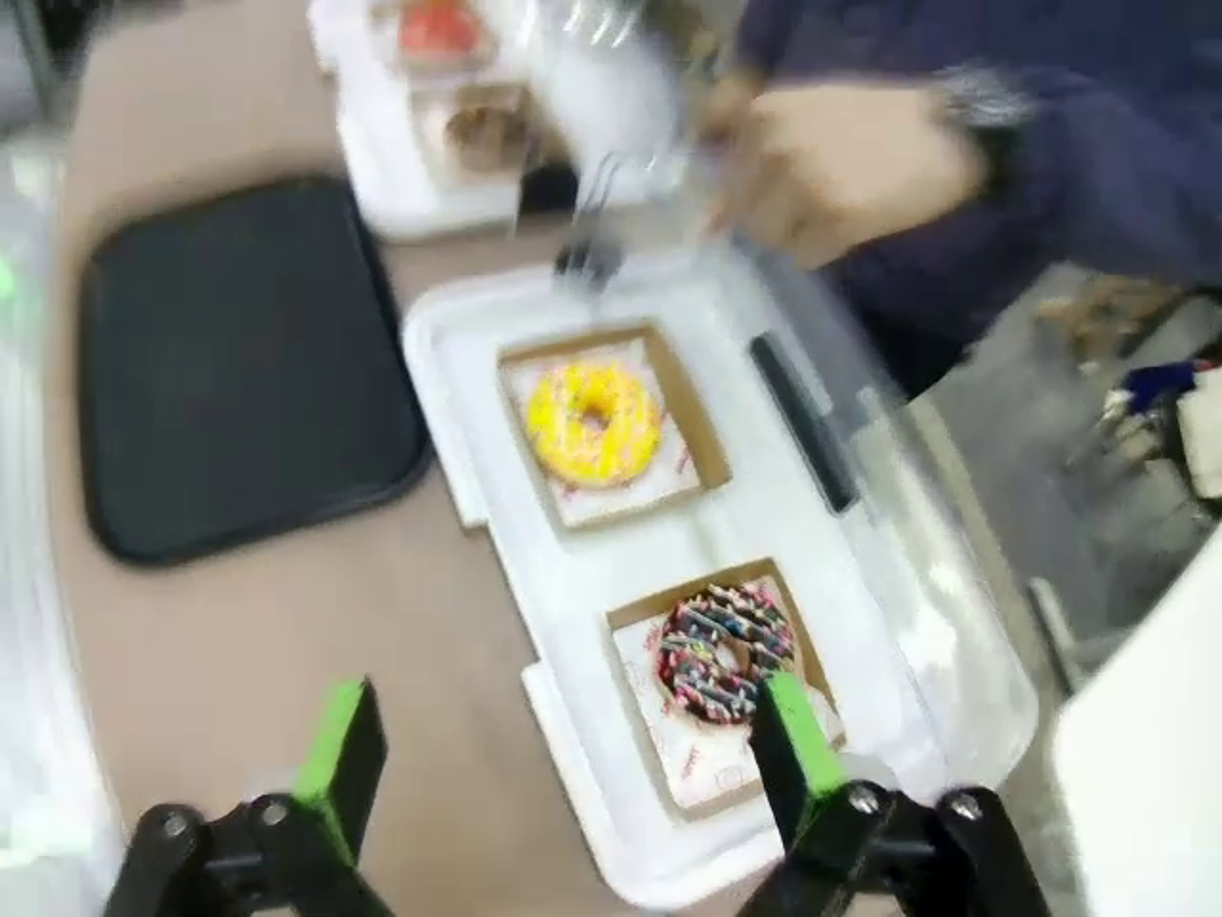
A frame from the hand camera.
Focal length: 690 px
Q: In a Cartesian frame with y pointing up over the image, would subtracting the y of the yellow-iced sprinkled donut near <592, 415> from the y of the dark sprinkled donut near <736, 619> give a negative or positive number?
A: Negative
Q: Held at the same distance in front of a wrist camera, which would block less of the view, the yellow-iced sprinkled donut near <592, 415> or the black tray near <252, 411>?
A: The yellow-iced sprinkled donut
